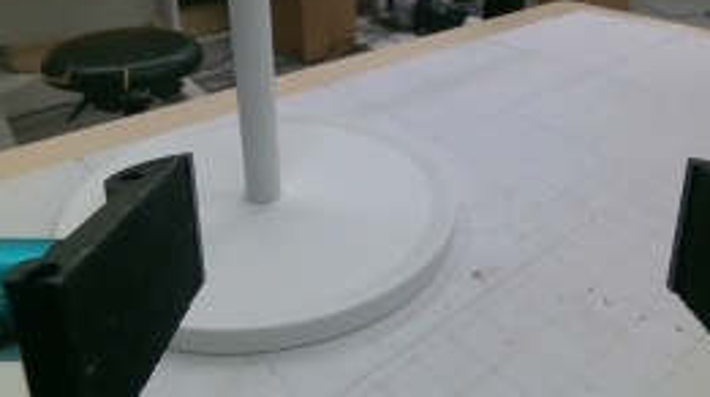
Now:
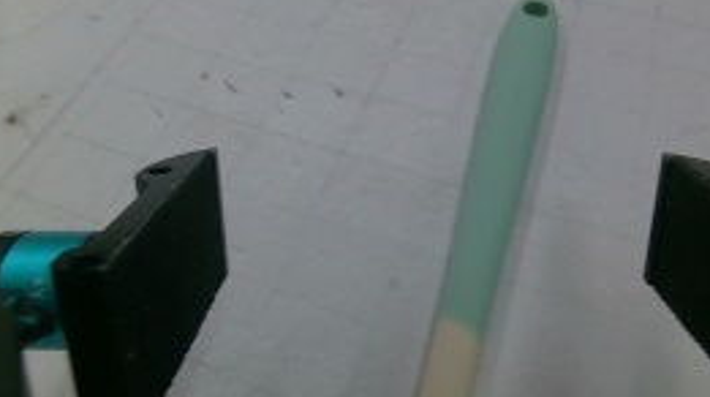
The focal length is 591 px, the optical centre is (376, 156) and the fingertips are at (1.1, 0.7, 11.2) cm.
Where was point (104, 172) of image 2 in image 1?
[528, 320]
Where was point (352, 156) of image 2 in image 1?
[686, 366]
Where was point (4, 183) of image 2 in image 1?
[472, 305]
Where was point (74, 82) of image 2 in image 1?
[512, 268]
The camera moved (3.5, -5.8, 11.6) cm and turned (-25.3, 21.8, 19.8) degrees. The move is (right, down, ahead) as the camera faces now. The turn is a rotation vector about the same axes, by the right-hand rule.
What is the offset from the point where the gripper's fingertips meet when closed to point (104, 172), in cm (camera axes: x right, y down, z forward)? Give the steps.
Same point in image 1: (528, 320)
Lens distortion: small
Corrected for the turn = (528, 320) rotated by (25.3, -21.8, -19.8) degrees = (299, 35)
Parallax in x = 299 − 104 = 195 px
Pixels from centre = 299 − 376 = -77 px
Depth = (focal length × move right − pixels from centre × move ahead) ÷ parallax = (591 × 3.5 − (-77) × 11.6) ÷ 195 = (2068.5 − (-893.2)) ÷ 195 = 2961.7 ÷ 195 = 15.2 cm
Right of the camera = (x − centre x) × depth ÷ focal length = (104 − 376) × 15.2 ÷ 591 = -7.0 cm
Down from the camera = (y − centre y) × depth ÷ focal length = (172 − 156) × 15.2 ÷ 591 = 0.4 cm
From the fingertips = (right, down, depth) − fingertips = (-7.0, 0.4, 15.2) − (1.1, 0.7, 11.2) = (-8.1, -0.3, 4.0) cm
Between the fingers? no
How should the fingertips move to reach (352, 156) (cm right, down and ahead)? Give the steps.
Same point in image 1: (686, 366)
Lens distortion: small
Corrected for the turn = (686, 366) rotated by (25.3, -21.8, -19.8) degrees = (436, 26)
Parallax in y = 26 − 156 = -130 px
Pixels from centre = 26 − 156 = -130 px
Depth = (focal length × move down − pixels from centre × move ahead) ÷ parallax = (591 × (-5.8) − (-130) × 11.6) ÷ (-130) = (-3427.8 − (-1508)) ÷ (-130) = -1919.8 ÷ (-130) = 14.8 cm
Right of the camera = (x − centre x) × depth ÷ focal length = (352 − 376) × 14.8 ÷ 591 = -0.6 cm
Down from the camera = (y − centre y) × depth ÷ focal length = (156 − 156) × 14.8 ÷ 591 = 0.0 cm
From the fingertips = (right, down, depth) − fingertips = (-0.6, 0.0, 14.8) − (1.1, 0.7, 11.2) = (-1.7, -0.7, 3.6) cm
Between the fingers? no
